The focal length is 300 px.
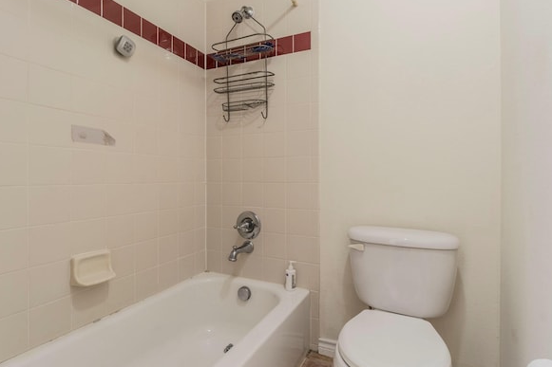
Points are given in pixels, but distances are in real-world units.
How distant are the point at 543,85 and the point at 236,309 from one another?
1647 millimetres

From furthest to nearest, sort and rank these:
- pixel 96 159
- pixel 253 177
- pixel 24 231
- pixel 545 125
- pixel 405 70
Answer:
1. pixel 253 177
2. pixel 405 70
3. pixel 96 159
4. pixel 24 231
5. pixel 545 125

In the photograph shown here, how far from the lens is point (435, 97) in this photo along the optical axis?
141 centimetres

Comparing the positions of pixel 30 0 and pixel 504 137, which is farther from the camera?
pixel 504 137

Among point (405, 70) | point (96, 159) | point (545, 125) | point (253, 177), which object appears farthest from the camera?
point (253, 177)

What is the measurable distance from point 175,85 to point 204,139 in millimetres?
380

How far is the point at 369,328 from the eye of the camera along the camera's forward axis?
3.75 ft

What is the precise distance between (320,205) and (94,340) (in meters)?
1.19

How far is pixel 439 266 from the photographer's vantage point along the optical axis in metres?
1.25

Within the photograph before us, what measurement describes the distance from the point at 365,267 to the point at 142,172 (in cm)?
115

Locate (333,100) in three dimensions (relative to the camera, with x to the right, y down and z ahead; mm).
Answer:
(307, -446, 1596)

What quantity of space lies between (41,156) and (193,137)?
0.84 metres

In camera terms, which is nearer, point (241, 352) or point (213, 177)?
point (241, 352)

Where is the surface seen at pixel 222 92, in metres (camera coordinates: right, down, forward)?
(-0.33, -0.56, 1.82)

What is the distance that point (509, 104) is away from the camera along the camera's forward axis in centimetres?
120

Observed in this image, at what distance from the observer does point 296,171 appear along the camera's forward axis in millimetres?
1669

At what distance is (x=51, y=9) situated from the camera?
1066mm

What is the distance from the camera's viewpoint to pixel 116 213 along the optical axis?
132 centimetres

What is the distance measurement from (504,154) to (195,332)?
174 cm

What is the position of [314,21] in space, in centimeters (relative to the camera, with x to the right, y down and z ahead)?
(20, -88, 162)

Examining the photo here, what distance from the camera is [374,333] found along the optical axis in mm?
1114

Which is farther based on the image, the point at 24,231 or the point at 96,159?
the point at 96,159

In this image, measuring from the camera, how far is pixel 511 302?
1.19 metres
